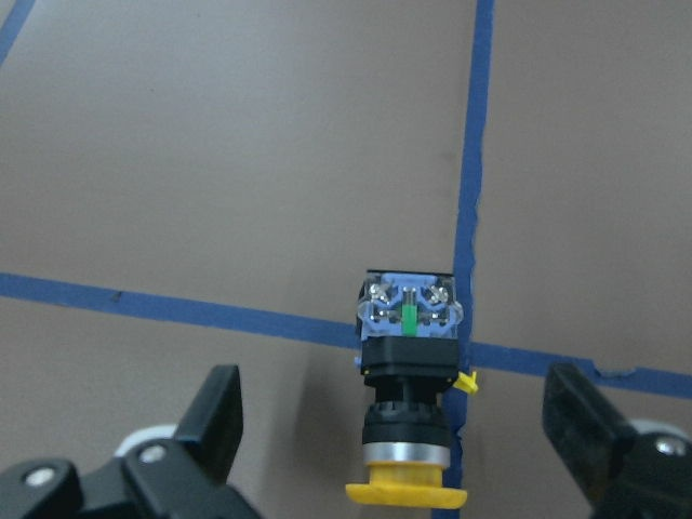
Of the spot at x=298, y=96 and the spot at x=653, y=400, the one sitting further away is the spot at x=298, y=96.
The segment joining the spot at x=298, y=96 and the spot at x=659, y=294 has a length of 18.5 cm.
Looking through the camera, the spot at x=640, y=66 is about 26.1 cm away.
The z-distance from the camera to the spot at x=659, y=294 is 21.3 cm.
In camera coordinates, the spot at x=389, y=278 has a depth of 18.3 cm.
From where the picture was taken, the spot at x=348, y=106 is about 24.5 cm away.
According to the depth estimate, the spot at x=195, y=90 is 24.6 cm from the camera.
